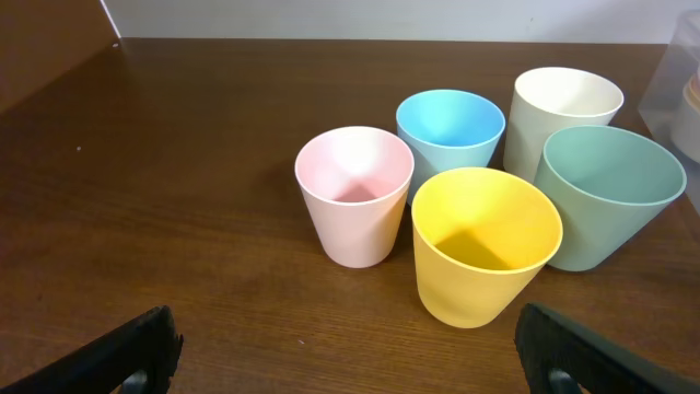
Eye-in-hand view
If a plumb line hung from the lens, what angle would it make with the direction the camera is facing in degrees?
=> 45
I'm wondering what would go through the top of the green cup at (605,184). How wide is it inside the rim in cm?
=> 7.1
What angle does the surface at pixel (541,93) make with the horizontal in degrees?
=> 72
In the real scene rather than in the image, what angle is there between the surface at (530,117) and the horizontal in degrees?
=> 85
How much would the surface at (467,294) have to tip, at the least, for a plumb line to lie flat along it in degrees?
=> 8
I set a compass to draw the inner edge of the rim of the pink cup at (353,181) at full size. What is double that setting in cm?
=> 6.9
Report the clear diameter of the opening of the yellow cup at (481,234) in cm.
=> 7.1
